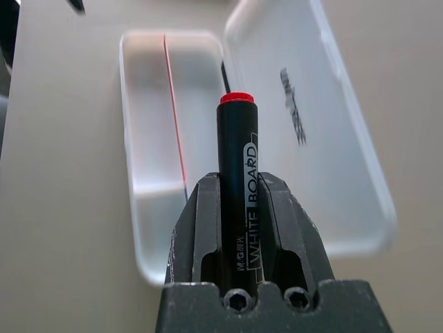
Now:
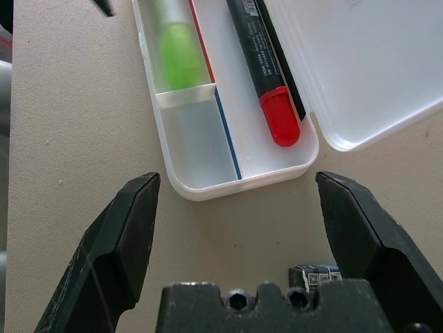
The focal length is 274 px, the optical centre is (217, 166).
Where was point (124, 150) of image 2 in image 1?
[99, 232]
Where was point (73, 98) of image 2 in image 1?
[58, 178]
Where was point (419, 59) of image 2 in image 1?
[332, 215]
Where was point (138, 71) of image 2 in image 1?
[120, 158]
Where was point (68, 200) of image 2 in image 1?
[44, 277]
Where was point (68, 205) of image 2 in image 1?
[43, 281]
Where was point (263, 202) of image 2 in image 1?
hidden
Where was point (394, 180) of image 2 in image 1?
hidden
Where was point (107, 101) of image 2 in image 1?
[89, 184]
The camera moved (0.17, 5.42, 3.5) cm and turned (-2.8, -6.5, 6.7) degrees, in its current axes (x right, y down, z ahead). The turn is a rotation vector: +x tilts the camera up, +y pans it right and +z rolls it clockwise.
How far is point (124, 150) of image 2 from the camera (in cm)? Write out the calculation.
In image 1: (99, 232)
Lens distortion: small
With the camera's turn undone = (99, 232) rotated by (2.8, 6.5, -6.7) degrees = (142, 227)
Parallax in y = 227 − 150 = 77 px
Pixels from centre = 227 − 166 = 61 px
Depth = (focal length × move down − pixels from centre × move ahead) / parallax = (274 × 5.42 − 61 × 3.5) / 77 = (1485.08 − 213.5) / 77 = 1271.58 / 77 = 16.5 cm
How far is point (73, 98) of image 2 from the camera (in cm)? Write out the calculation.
In image 1: (58, 178)
Lens distortion: small
With the camera's turn undone = (58, 178) rotated by (2.8, 6.5, -6.7) degrees = (99, 180)
Parallax in y = 180 − 98 = 82 px
Pixels from centre = 180 − 166 = 14 px
Depth = (focal length × move down − pixels from centre × move ahead) / parallax = (274 × 5.42 − 14 × 3.5) / 82 = (1485.08 − 49) / 82 = 1436.08 / 82 = 17.5 cm
